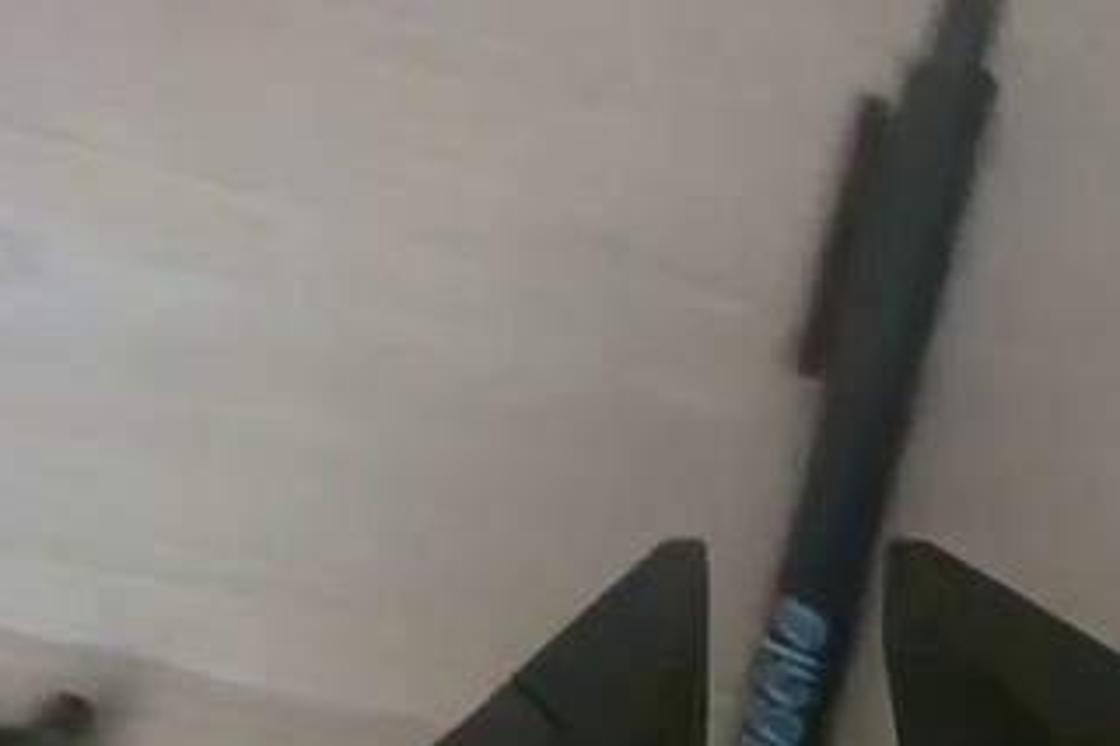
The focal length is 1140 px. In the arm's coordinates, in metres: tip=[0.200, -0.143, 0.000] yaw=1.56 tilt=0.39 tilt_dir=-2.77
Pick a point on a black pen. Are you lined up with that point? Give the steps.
Black pen: pixel (859, 376)
Going straight down, the gripper lands at: (827, 573)
Gap right in the image ~ 0.003 m
Gap up in the image ~ 0.020 m
Image right, in the arm's axes = (cos(yaw), sin(yaw)) = (cos(1.56), sin(1.56)) = (0.011, 1.000)
Image up, in the arm's axes = (-sin(yaw), cos(yaw)) = (-1.000, 0.011)
Move = gap right * image right + gap up * image up = 0.003 * (0.011, 1.000) + 0.020 * (-1.000, 0.011) = (-0.020, 0.003) m
New position = tip + move = (0.200, -0.143) + (-0.020, 0.003) = (0.180, -0.140) m
Length of the move = sqrt((-0.020)**2 + 0.003**2) = 0.02022 m
Lined up (within 0.02 m)? 0.02022 >= 0.02, so no
